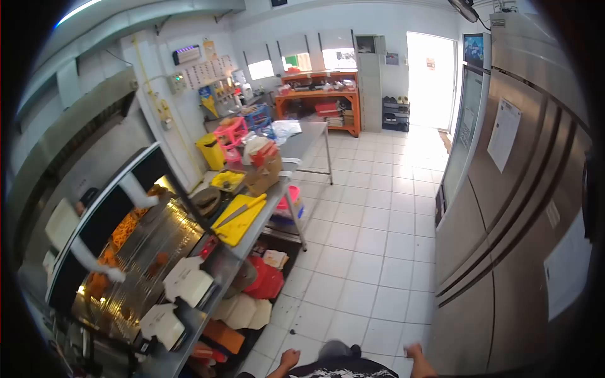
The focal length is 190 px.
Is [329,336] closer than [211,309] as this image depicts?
No

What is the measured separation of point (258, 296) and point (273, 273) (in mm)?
211

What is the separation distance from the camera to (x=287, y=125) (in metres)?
1.95

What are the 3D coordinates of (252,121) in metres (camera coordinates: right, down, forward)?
(-0.463, -0.668, 1.671)

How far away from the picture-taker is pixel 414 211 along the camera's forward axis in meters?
1.98

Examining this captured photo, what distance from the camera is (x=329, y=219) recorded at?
6.904 feet

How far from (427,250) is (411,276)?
1.140ft

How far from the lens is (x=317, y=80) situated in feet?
10.56

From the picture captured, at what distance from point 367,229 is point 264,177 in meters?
1.31

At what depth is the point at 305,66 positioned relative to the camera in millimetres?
4785

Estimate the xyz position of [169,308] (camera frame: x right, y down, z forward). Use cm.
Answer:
(-63.2, 55.1, 63.6)

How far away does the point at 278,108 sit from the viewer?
147.09 inches

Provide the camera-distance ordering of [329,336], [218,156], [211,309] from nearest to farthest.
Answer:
[211,309] < [329,336] < [218,156]

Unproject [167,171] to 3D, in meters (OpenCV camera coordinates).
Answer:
(-2.304, -0.389, 2.706)

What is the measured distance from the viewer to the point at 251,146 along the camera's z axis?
4.758 ft

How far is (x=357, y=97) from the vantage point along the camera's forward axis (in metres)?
2.90

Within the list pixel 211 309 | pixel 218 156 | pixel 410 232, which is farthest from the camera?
pixel 218 156

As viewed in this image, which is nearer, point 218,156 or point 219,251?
point 219,251

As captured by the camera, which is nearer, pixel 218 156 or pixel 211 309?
pixel 211 309

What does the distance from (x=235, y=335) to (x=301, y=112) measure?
3.66 meters

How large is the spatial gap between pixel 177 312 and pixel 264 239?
1155 millimetres

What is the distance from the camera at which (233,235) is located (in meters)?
1.03

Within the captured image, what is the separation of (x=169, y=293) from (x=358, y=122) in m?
3.47
